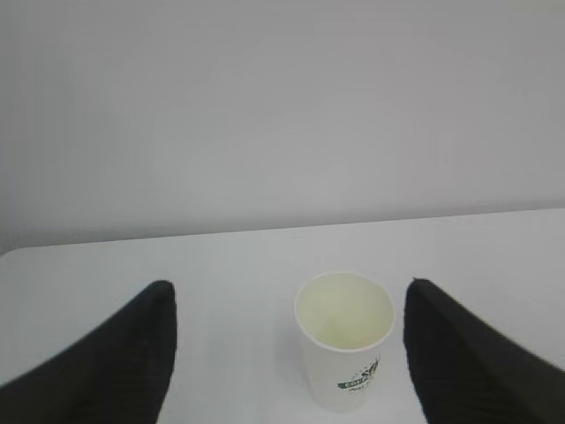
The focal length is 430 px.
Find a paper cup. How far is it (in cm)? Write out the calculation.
Position in the image: (344, 313)
Endpoints: (336, 272), (362, 404)
Span in pixels = √((362 − 336)² + (404 − 272)²) = 135 px
Physical span ≈ 12.6 cm
Distance = focal length × physical span / span in pixels = 430 × 12.6 / 135 = 40.1 cm
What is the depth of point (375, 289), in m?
0.39
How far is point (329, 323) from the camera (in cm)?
43.4
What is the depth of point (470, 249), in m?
0.59
